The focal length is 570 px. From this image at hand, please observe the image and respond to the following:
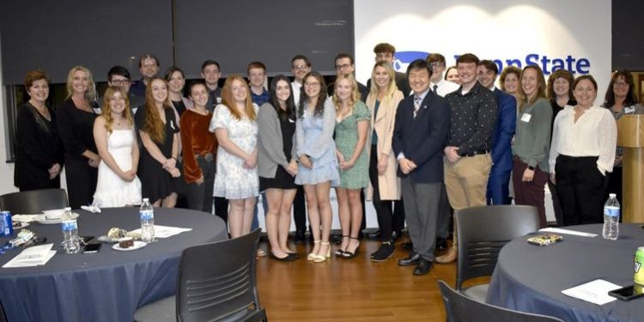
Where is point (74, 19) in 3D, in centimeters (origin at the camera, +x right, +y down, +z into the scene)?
(-278, -159, 646)

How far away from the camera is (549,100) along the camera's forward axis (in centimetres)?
525

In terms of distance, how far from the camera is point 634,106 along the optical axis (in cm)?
517

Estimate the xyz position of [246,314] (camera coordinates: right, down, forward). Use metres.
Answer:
(-0.35, 0.72, 2.69)

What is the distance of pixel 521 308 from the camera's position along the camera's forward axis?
79.4 inches

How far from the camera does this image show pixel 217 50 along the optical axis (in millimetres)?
6562

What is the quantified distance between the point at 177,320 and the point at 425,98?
9.55 ft

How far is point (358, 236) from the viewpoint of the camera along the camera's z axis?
18.3ft

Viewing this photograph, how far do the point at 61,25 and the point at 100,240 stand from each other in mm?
4478

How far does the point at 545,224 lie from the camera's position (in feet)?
17.5

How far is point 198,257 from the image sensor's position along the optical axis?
236 cm

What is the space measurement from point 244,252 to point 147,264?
1.39ft

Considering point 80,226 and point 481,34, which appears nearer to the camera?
point 80,226

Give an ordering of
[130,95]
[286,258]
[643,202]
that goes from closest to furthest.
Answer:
[643,202]
[286,258]
[130,95]

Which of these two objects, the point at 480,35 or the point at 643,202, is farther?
the point at 480,35

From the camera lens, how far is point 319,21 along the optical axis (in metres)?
6.56

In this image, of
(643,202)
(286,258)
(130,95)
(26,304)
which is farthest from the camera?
(130,95)

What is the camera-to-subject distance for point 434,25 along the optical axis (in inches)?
257

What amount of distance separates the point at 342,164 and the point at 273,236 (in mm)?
917

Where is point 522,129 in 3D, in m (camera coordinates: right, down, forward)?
(1.72, -0.27, 4.94)

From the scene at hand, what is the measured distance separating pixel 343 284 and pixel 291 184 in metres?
1.04

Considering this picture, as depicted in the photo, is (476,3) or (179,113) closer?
(179,113)

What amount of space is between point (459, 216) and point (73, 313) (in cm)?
186
